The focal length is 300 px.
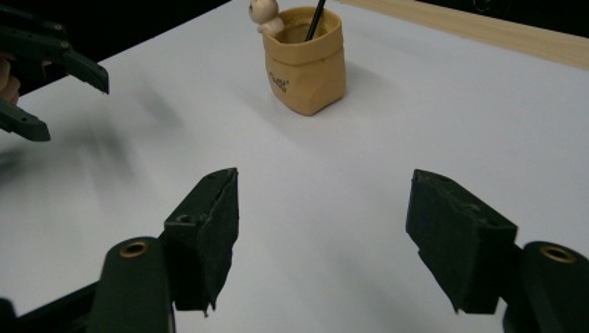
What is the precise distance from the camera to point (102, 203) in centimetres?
28.0

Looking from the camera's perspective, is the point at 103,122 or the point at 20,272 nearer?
the point at 20,272

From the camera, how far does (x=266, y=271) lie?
20.5 cm

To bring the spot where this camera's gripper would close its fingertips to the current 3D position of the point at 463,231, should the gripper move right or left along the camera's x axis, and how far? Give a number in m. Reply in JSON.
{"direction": "right", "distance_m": 0.032}

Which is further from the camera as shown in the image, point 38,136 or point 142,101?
point 142,101

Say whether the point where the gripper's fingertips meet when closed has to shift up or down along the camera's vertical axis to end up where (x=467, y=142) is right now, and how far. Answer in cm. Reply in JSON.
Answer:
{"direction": "up", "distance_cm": 2.9}

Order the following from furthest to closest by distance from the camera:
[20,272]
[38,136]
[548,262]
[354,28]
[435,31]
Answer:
[354,28] → [435,31] → [20,272] → [38,136] → [548,262]

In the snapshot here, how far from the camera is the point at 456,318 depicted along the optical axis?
0.165 metres

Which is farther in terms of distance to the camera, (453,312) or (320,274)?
(320,274)

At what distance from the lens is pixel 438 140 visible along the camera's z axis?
24.8 cm

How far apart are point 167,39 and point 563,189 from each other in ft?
1.779

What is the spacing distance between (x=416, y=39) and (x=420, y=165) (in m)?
0.199

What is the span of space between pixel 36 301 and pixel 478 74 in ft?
1.404

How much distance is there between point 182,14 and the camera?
58.8 centimetres

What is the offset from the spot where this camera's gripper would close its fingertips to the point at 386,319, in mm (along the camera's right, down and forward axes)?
(45, 79, 60)

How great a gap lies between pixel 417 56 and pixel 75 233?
0.382m

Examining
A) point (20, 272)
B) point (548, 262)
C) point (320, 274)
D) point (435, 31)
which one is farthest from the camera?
point (435, 31)

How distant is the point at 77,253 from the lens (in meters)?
0.248

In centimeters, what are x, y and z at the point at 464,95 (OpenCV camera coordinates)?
(15.9, -6.7, 27.7)

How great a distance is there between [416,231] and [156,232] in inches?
8.50

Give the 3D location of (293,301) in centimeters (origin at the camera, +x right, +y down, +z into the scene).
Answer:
(0.0, 8.4, 18.9)

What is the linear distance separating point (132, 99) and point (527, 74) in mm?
445

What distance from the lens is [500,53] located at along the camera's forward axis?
0.311 metres

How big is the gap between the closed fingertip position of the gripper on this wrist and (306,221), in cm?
11.6

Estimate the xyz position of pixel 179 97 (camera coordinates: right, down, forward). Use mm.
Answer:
(-140, -86, 371)

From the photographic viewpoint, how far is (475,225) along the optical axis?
0.067 m

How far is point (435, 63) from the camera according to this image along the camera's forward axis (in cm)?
32.0
